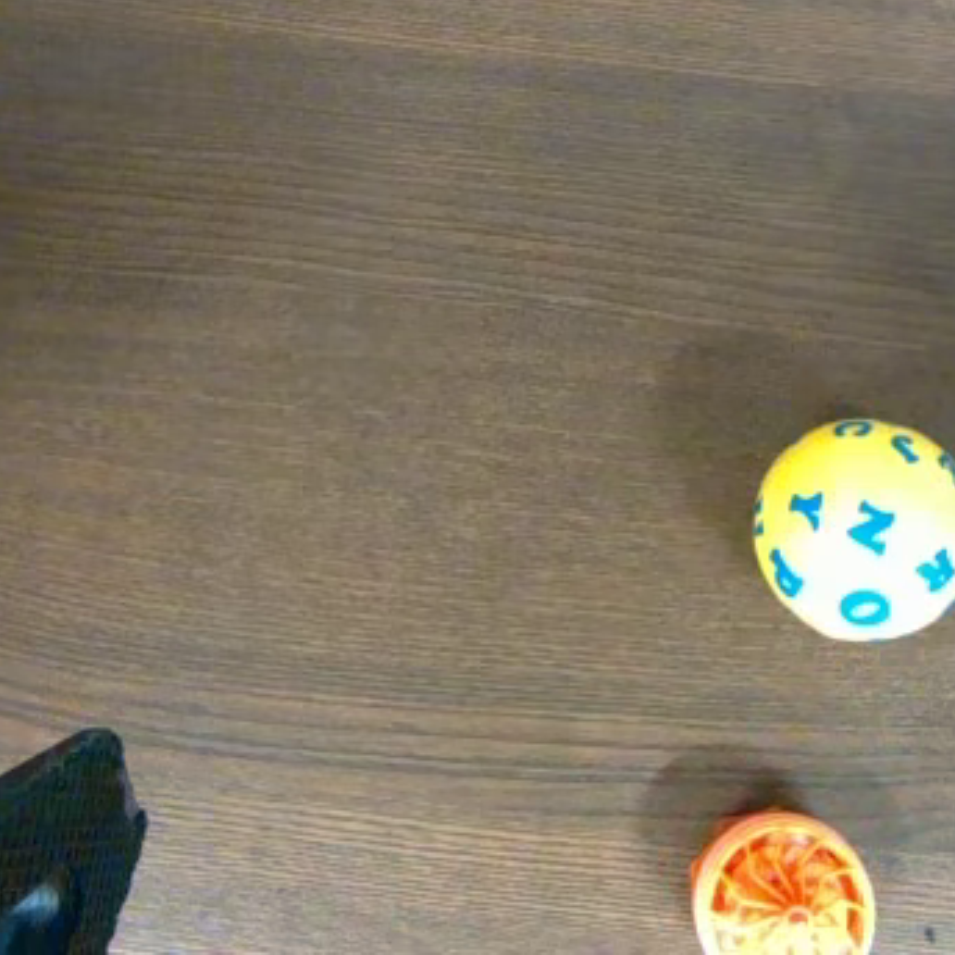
(1) Using screen coordinates where y increases downward, is the dy needed to move a cursor from the small orange toy at column 781, row 886 to the yellow ball at column 867, row 534 negative or positive?
Solution: negative
(2) Sliding the yellow ball at column 867, row 534 straight sideways out of the frame, which way is the longer trip, left or right?
Solution: left
(3) Relative to the yellow ball at column 867, row 534, does the gripper go away from or toward it when sliding slightly left in the camera's view?
Solution: away from
